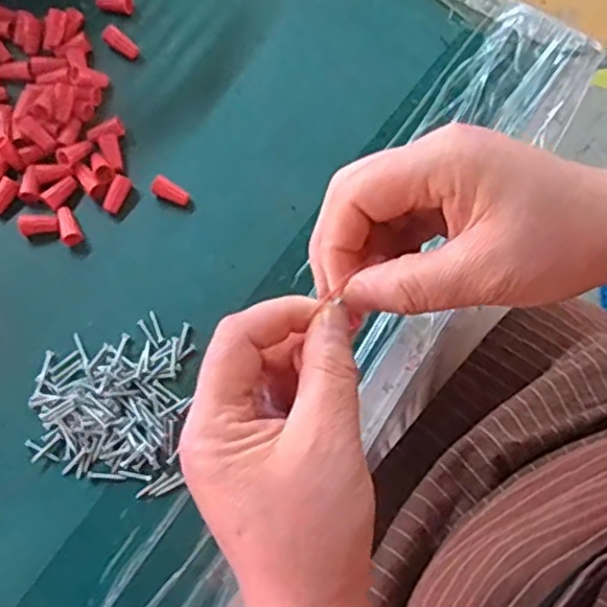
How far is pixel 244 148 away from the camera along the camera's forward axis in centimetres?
42.8

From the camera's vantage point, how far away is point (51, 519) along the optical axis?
374 millimetres

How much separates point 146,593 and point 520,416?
241mm

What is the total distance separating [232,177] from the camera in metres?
0.42

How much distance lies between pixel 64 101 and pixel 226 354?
0.25 m

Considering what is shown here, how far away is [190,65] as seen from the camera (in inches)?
17.47

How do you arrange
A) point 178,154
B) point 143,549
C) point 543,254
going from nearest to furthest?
point 543,254 < point 143,549 < point 178,154

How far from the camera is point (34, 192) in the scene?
41.4 cm

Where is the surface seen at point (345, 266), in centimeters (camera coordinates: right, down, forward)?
(1.6, -1.4, 27.0)

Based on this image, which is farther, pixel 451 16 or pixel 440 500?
pixel 451 16

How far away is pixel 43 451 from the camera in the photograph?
1.256 feet

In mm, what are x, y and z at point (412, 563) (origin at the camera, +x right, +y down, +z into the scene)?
(61, 145, 383)

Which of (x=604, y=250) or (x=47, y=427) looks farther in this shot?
(x=47, y=427)

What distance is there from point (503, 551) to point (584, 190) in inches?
6.66

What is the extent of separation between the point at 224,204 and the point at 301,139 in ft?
0.21

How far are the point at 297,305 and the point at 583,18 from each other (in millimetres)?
1380

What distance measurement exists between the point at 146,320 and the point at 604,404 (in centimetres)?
28.4

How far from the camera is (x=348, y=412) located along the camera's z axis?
247 millimetres

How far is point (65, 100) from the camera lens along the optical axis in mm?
423

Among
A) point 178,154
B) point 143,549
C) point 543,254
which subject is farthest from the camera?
point 178,154

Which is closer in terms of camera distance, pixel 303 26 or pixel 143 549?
pixel 143 549

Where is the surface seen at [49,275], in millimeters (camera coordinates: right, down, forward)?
(-153, -17, 409)

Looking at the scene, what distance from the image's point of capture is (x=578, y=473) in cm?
36.2
